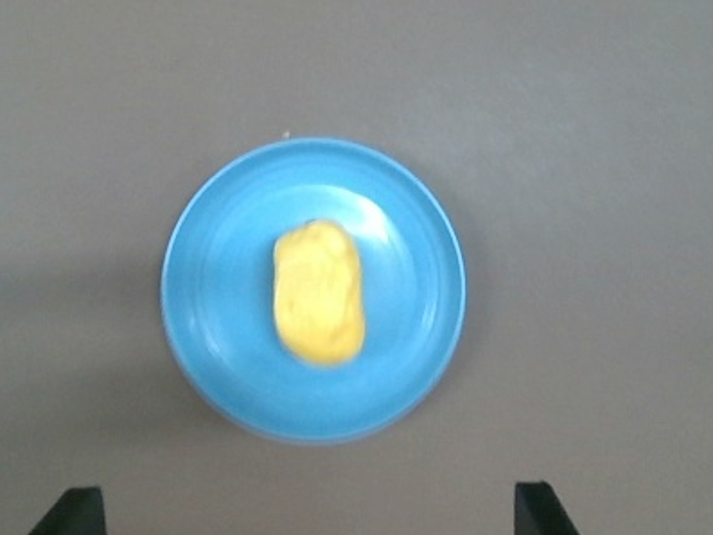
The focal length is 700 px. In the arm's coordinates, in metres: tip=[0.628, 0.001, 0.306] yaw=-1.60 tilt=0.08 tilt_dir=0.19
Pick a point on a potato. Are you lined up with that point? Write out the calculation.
Potato: at (320, 295)
Where the gripper would land: (343, 323)
Error right in the picture: about -0.014 m
Error up in the picture: about 0.019 m
Picture right, in the arm's axes = (cos(yaw), sin(yaw)) = (cos(-1.60), sin(-1.60)) = (-0.029, -1.000)
Picture up, in the arm's axes = (-sin(yaw), cos(yaw)) = (1.000, -0.029)
Move = error right * picture right + error up * picture up = -0.014 * (-0.029, -1.000) + 0.019 * (1.000, -0.029) = (0.019, 0.013) m
Goal = tip + move = (0.628, 0.001) + (0.019, 0.013) = (0.647, 0.014) m
Length of the move = sqrt(0.019^2 + 0.013^2) = 0.023 m
Lined up (within 0.02 m)? 0.023 >= 0.02, so no
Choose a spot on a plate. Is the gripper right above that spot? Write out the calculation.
Plate: at (209, 350)
Where the gripper would land: (343, 323)
Error right in the picture: about -0.090 m
Error up in the picture: about -0.021 m
Picture right, in the arm's axes = (cos(yaw), sin(yaw)) = (cos(-1.60), sin(-1.60)) = (-0.029, -1.000)
Picture up, in the arm's axes = (-sin(yaw), cos(yaw)) = (1.000, -0.029)
Move = error right * picture right + error up * picture up = -0.090 * (-0.029, -1.000) + (-0.021) * (1.000, -0.029) = (-0.018, 0.091) m
Goal = tip + move = (0.628, 0.001) + (-0.018, 0.091) = (0.610, 0.092) m
Length of the move = sqrt((-0.018)^2 + 0.091^2) = 0.093 m
Lined up (within 0.02 m)? 0.093 >= 0.02, so no
